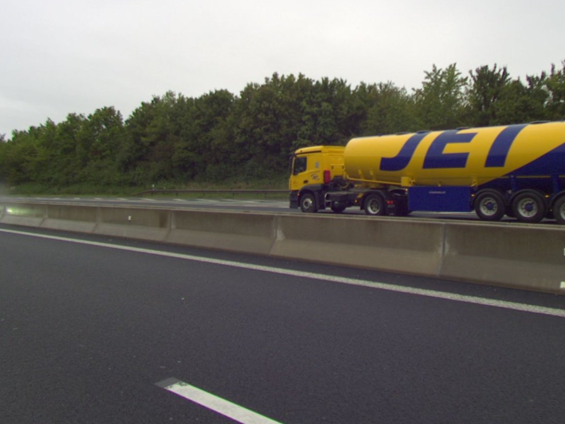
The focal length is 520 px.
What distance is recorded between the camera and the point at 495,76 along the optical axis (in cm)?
4475

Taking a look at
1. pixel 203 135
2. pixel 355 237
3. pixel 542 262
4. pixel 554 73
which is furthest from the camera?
pixel 203 135

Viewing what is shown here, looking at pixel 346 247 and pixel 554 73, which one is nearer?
pixel 346 247

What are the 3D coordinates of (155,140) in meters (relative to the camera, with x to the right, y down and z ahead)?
(-15.79, -8.79, 64.79)

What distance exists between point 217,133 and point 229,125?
5.61 ft

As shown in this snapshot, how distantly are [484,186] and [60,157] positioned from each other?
74.1 meters

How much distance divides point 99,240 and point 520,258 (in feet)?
35.6

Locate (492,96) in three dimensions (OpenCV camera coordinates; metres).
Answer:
(18.61, -9.98, 44.41)

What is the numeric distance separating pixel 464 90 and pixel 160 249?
40029 millimetres

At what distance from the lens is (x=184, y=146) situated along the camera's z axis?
2426 inches

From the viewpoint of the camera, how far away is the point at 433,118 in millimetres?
44137

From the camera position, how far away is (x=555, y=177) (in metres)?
15.9

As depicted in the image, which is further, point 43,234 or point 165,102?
point 165,102

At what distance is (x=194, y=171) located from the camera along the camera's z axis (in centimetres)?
6063

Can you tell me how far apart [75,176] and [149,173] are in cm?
1520

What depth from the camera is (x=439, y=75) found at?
44.9 meters

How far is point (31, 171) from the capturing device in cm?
8129

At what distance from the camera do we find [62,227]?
16.2 meters

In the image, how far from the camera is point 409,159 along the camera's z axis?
19714 mm

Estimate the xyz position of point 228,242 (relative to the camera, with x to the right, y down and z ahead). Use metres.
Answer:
(-1.11, 0.61, 10.93)

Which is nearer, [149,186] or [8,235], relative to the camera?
[8,235]

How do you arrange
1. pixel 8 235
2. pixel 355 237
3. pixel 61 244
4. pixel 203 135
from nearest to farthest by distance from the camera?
pixel 355 237
pixel 61 244
pixel 8 235
pixel 203 135

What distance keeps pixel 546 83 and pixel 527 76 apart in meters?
1.84
